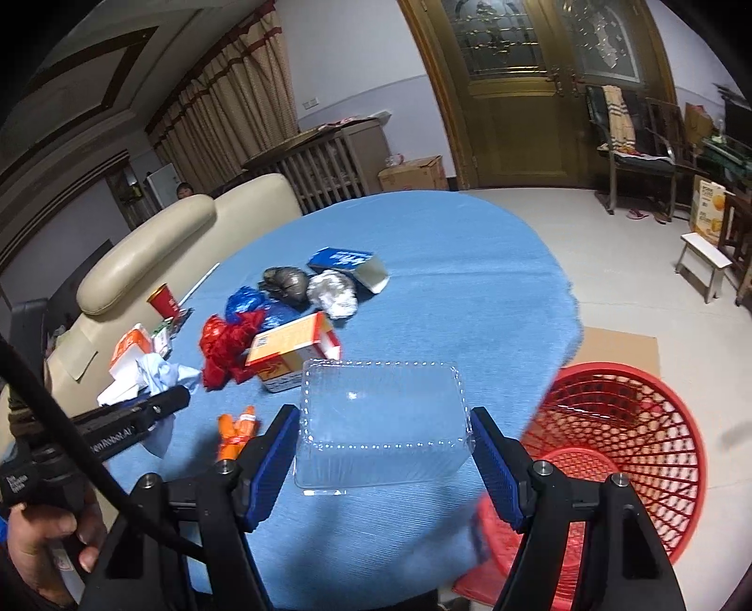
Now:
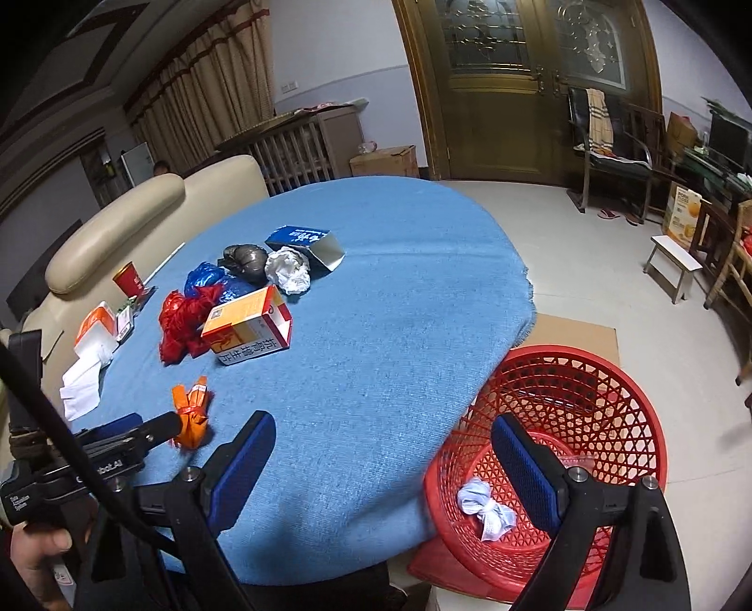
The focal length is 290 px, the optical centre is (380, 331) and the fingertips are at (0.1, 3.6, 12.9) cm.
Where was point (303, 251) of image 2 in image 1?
[348, 275]
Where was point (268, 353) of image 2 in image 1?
[317, 380]
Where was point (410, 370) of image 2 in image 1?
[467, 397]
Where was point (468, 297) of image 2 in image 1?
[520, 319]
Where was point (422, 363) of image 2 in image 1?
[479, 390]
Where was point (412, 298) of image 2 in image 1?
[464, 321]
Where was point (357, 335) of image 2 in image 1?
[411, 362]
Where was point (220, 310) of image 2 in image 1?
[265, 338]
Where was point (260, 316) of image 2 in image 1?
[310, 345]
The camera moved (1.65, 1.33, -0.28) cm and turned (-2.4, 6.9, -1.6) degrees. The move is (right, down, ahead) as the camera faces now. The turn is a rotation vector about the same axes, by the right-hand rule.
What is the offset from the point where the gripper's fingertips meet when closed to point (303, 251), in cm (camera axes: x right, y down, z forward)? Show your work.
Same point in image 1: (348, 275)
Lens distortion: too large to triangulate
Depth by eye ≈ 32.6 cm
Right of the camera ≈ -9.1 cm
Down from the camera ≈ -9.4 cm
Offset = (right, down, depth) − fingertips = (-9.1, -9.4, 32.6) − (0.1, 3.6, 12.9) = (-9.2, -13.0, 19.7) cm
Would the fingertips close on that exact spot? no
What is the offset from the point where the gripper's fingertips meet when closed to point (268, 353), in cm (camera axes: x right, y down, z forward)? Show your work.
Same point in image 1: (317, 380)
Lens distortion: small
Without the rotation = (317, 380) rotated by (2.4, -6.9, 1.6) degrees = (279, 367)
Parallax in y = 367 − 353 = 14 px
Pixels from centre = 367 − 331 = 36 px
Depth = (focal length × move down − pixels from centre × move ahead) / parallax = (290 × 1.33 − 36 × (-0.28)) / 14 = (385.7 − (-10.08)) / 14 = 395.78 / 14 = 28.3 cm
Right of the camera ≈ -11.6 cm
Down from the camera ≈ 2.3 cm
Offset = (right, down, depth) − fingertips = (-11.6, 2.3, 28.3) − (0.1, 3.6, 12.9) = (-11.7, -1.3, 15.4) cm
Would the fingertips close on that exact spot? no
